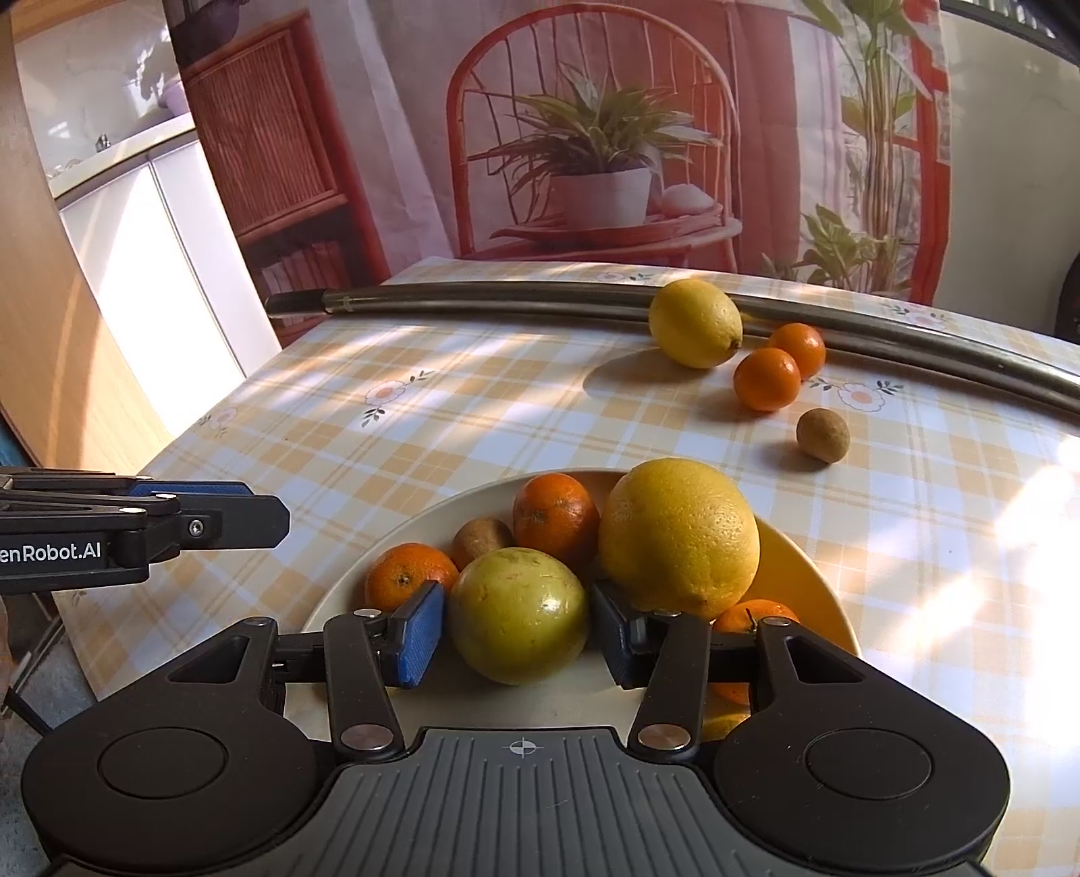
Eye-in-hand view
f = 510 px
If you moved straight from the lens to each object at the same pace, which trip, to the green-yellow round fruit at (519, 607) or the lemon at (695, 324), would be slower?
The lemon.
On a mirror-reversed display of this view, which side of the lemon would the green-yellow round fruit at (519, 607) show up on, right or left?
Right.
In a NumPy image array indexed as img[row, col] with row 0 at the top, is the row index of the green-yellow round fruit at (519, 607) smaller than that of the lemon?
No.
